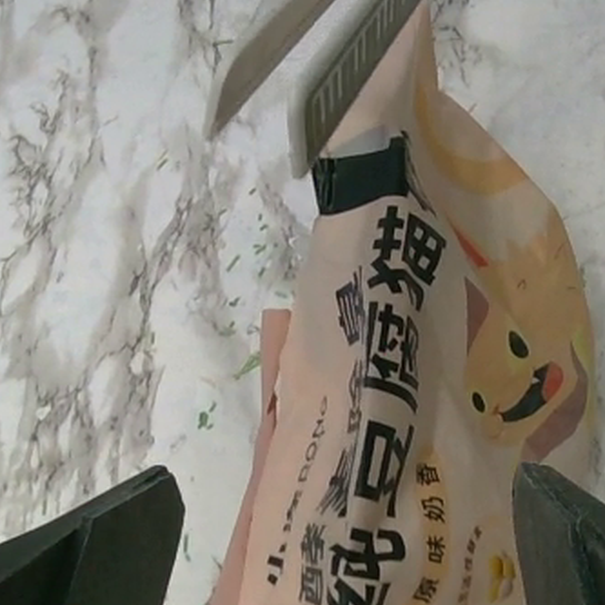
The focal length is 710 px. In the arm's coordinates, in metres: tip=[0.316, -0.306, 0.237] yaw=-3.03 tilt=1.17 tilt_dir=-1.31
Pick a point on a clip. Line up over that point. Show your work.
Clip: pixel (355, 49)
Going straight down, the gripper lands at: (421, 512)
Offset right in the picture ≈ 0.007 m, after correcting for the viewing angle (in raw pixels, the point is left of the landing spot)
Offset up in the picture ≈ 0.094 m
Picture right, in the arm's axes = (cos(yaw), sin(yaw)) = (cos(-3.03), sin(-3.03)) = (-0.994, -0.111)
Picture up, in the arm's axes = (-sin(yaw), cos(yaw)) = (0.111, -0.994)
Move = offset right * picture right + offset up * picture up = 0.007 * (-0.994, -0.111) + 0.094 * (0.111, -0.994) = (0.003, -0.094) m
Target = tip + move = (0.316, -0.306) + (0.003, -0.094) = (0.319, -0.400) m
Distance to move = sqrt(0.003^2 + (-0.094)^2) = 0.094 m
Lined up already (within 0.02 m)? 0.094 >= 0.02, so no
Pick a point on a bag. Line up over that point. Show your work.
Bag: pixel (407, 442)
Going straight down, the gripper lands at: (421, 512)
Offset right in the picture ≈ -0.003 m
Offset up in the picture ≈ 0.019 m
Picture right, in the arm's axes = (cos(yaw), sin(yaw)) = (cos(-3.03), sin(-3.03)) = (-0.994, -0.111)
Picture up, in the arm's axes = (-sin(yaw), cos(yaw)) = (0.111, -0.994)
Move = offset right * picture right + offset up * picture up = -0.003 * (-0.994, -0.111) + 0.019 * (0.111, -0.994) = (0.005, -0.019) m
Target = tip + move = (0.316, -0.306) + (0.005, -0.019) = (0.321, -0.325) m
Distance to move = sqrt(0.005^2 + (-0.019)^2) = 0.01965 m
Lined up already (within 0.02 m)? 0.01965 < 0.02, so yes
